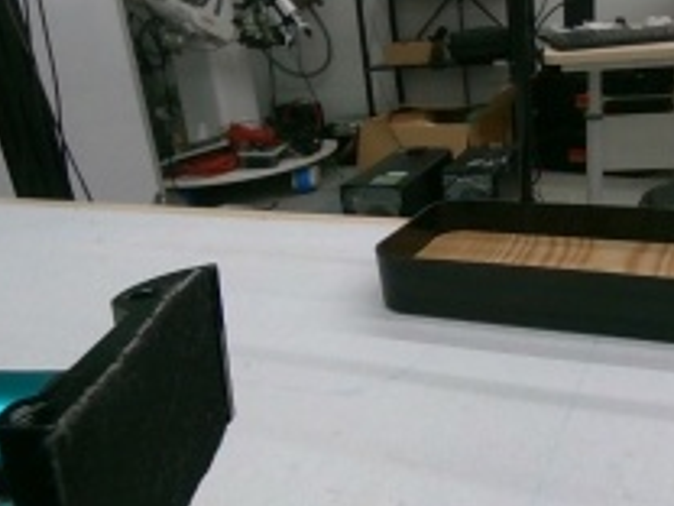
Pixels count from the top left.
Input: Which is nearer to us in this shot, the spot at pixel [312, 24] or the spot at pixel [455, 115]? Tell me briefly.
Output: It's the spot at pixel [455, 115].
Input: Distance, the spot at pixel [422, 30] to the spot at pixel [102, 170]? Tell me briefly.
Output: Just about 1.66 m.
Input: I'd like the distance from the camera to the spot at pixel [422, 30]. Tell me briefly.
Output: The camera is 3.37 m from the spot at pixel [422, 30].
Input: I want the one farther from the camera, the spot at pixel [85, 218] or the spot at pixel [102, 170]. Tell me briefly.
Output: I think the spot at pixel [102, 170].
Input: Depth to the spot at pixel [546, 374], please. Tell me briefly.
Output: 0.28 m or so.
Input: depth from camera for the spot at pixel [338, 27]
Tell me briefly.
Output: About 3.45 m from the camera.
